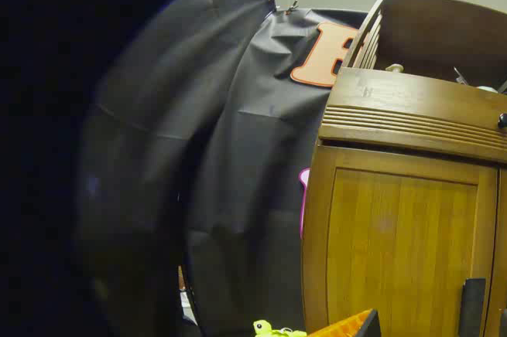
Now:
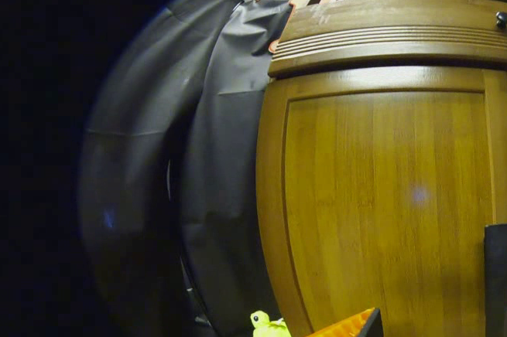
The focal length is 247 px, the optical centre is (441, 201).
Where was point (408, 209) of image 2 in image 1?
[416, 262]
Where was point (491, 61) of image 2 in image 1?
[487, 160]
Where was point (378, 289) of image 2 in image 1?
[387, 313]
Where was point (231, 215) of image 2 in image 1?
[237, 230]
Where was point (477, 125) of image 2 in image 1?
[469, 209]
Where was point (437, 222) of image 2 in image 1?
[433, 272]
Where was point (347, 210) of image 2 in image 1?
[374, 259]
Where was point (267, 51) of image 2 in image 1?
[288, 78]
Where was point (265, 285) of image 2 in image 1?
[255, 297]
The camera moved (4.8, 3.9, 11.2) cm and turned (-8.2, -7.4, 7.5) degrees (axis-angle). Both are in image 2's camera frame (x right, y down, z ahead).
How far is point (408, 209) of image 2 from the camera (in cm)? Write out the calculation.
Same point in image 1: (416, 262)
Lens distortion: too large to triangulate
Depth by eye: about 22.4 cm
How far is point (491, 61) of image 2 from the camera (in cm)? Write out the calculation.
Same point in image 1: (487, 160)
Lens distortion: too large to triangulate
Depth by eye: about 22.6 cm
